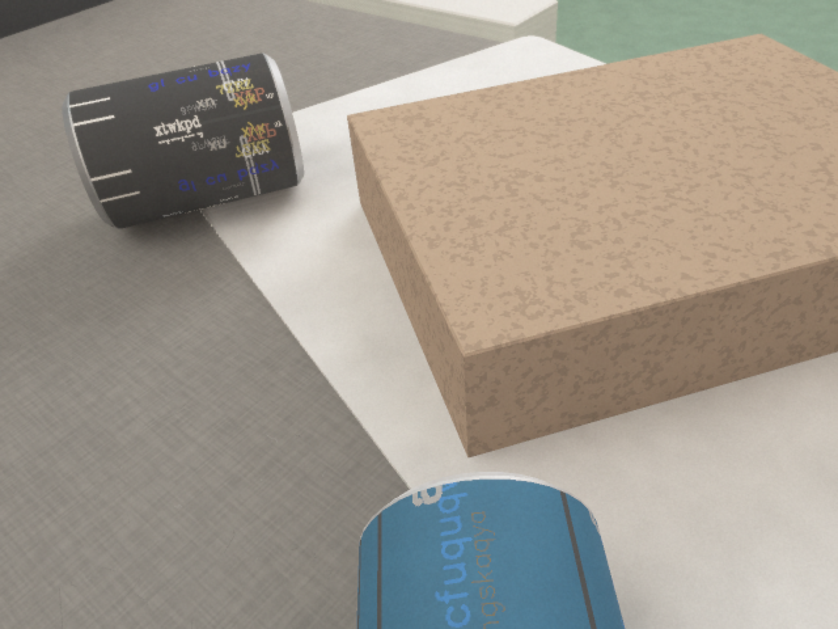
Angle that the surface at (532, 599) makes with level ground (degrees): 17
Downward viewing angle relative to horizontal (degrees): 42
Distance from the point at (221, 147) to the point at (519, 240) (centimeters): 17.6
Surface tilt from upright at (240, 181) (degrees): 20
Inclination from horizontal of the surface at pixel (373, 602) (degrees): 54
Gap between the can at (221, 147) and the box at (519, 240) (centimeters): 2.8
